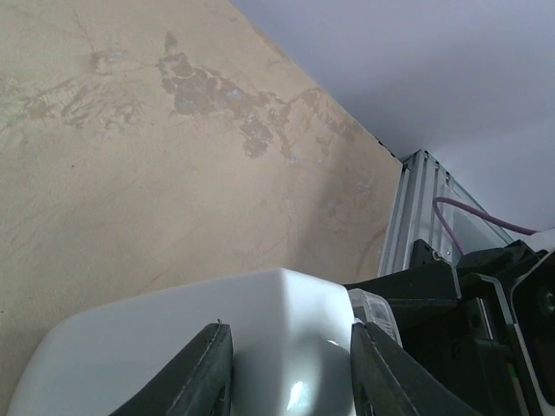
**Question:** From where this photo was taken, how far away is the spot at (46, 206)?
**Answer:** About 26.4 centimetres

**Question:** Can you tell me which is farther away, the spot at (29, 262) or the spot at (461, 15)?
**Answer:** The spot at (461, 15)

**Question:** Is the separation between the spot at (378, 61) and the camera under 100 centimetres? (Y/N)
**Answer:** Y

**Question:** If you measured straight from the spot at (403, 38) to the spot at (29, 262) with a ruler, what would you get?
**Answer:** About 54.3 centimetres

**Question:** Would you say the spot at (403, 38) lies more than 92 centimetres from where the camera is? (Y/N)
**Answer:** N

